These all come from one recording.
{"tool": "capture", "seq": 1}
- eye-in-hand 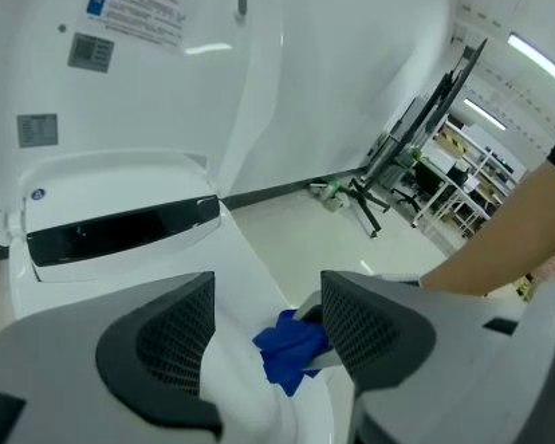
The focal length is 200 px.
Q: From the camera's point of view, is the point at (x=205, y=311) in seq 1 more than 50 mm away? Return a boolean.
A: true
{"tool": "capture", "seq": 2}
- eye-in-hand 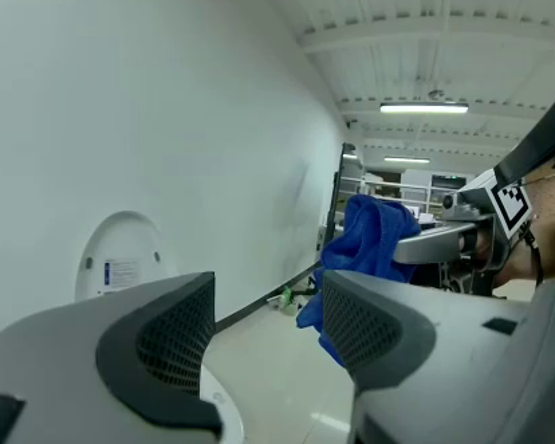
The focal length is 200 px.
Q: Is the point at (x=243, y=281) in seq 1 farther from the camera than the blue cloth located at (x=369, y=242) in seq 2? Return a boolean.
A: true
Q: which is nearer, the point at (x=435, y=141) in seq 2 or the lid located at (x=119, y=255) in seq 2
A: the lid located at (x=119, y=255) in seq 2
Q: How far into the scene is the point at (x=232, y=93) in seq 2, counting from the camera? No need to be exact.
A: approximately 1162 mm
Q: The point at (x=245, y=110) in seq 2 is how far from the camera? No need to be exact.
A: approximately 1309 mm
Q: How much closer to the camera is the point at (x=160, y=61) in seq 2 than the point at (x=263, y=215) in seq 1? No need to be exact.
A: 689 mm
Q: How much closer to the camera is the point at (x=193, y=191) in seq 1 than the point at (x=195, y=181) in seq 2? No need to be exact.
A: 749 mm
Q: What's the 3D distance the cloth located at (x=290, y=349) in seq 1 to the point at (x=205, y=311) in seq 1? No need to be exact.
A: approximately 233 mm
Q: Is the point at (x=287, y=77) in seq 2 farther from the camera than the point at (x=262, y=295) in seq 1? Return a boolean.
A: true
